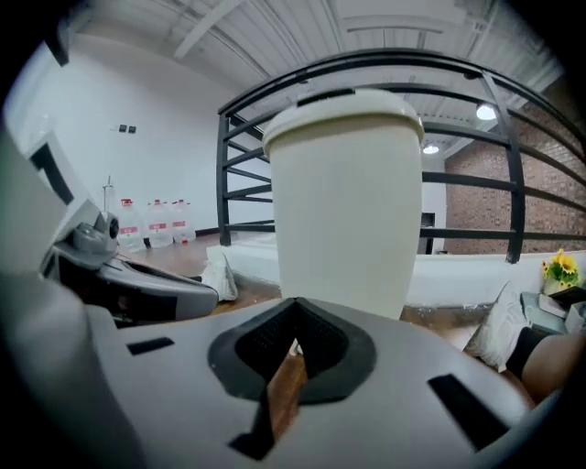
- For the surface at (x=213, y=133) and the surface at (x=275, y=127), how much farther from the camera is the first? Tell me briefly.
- 160.6 cm farther.
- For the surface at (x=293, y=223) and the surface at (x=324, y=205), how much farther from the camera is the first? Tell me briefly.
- 2.4 cm farther.
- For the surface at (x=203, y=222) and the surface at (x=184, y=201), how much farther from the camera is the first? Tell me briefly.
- 26.7 cm farther.
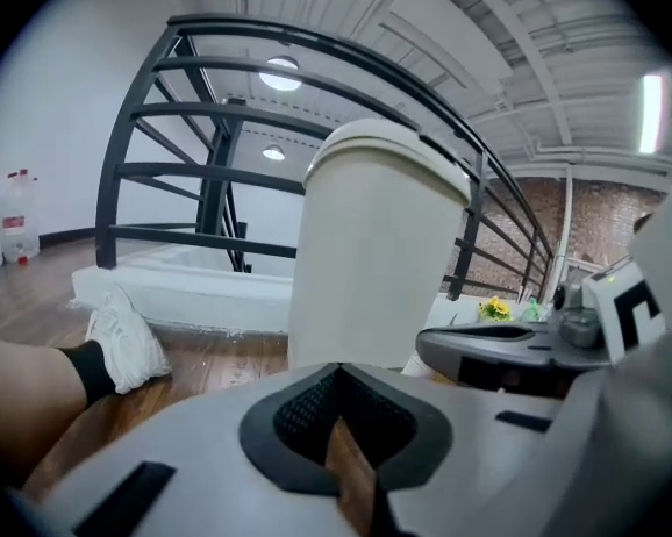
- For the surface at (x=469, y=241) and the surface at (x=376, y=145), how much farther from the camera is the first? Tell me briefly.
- 58.9 cm farther.
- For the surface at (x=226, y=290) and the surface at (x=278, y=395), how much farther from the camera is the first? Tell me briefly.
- 34.6 cm farther.
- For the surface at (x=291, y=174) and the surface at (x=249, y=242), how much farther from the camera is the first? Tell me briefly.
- 321.1 cm farther.
